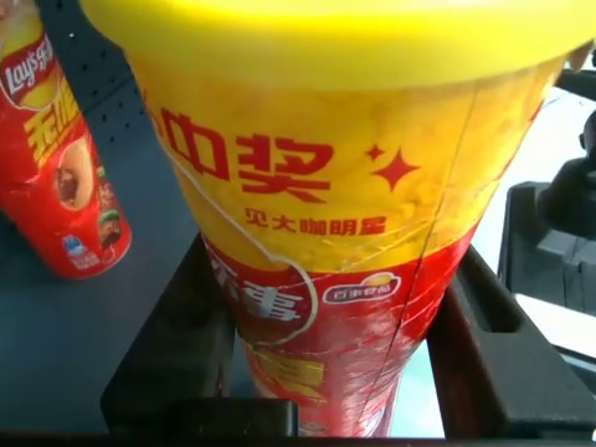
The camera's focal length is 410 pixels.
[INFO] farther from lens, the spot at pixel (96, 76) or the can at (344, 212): the spot at pixel (96, 76)
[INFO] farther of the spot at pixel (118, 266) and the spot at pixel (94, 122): the spot at pixel (94, 122)
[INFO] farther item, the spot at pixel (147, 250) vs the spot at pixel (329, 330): the spot at pixel (147, 250)
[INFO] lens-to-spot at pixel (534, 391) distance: 69 millimetres
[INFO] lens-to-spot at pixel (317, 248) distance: 61 millimetres
